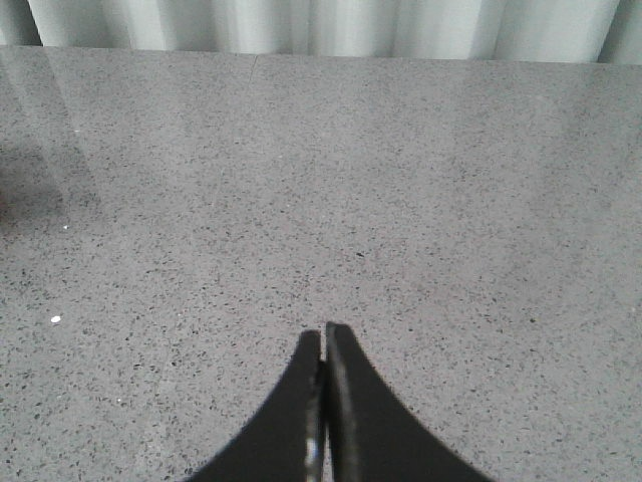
How far is the surface at (441, 426) from me, looking through this camera? [cm] Leave out the unit.
27.7
What is the distance between the camera and the surface at (262, 297)? [cm] Leave out the unit.
34.1
the surface at (421, 290) or the surface at (520, 389) nearer to camera
surface at (520, 389)
Quick sanity check: the surface at (51, 261) more than 70 cm out from the camera? Write 1 for yes and 0 for no.
0
Need depth of the surface at (390, 179) from the camera. [cm] Leave out the unit.
44.6
Quick one: depth of the surface at (375, 407)? [cm] Leave out the unit.
7.9
